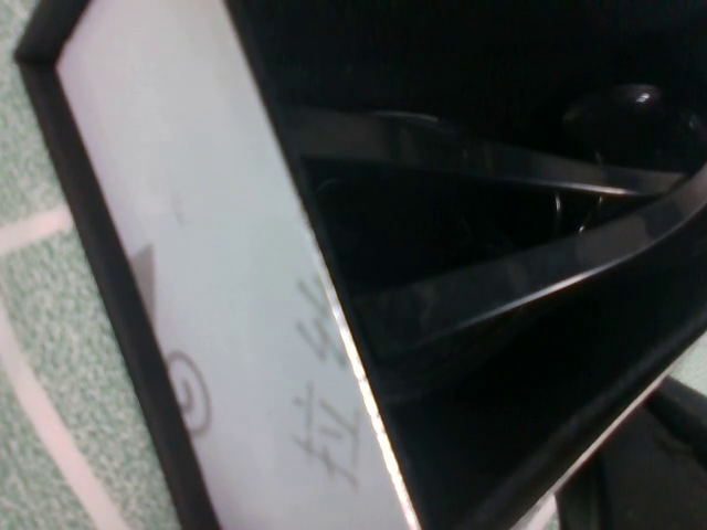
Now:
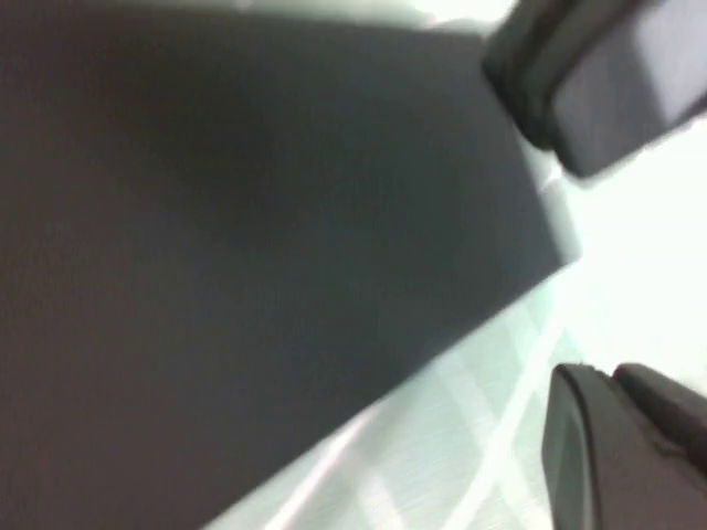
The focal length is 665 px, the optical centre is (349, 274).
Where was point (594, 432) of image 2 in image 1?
on the gripper
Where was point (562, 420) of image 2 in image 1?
on the gripper
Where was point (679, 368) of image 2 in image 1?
out of view
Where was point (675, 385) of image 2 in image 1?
on the gripper
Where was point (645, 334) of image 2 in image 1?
out of view
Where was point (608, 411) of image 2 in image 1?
on the gripper
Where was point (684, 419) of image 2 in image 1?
on the gripper
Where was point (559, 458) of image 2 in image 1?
on the gripper
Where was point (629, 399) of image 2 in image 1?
on the gripper
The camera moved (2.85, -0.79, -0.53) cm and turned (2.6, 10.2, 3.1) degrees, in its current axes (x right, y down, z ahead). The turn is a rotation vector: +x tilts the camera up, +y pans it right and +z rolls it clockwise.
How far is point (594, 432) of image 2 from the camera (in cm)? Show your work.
In image 1: it moves with the camera, so can't triangulate
Estimated depth ≈ 8.7 cm
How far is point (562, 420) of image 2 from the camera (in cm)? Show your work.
In image 1: it moves with the camera, so can't triangulate
Estimated depth ≈ 10.8 cm
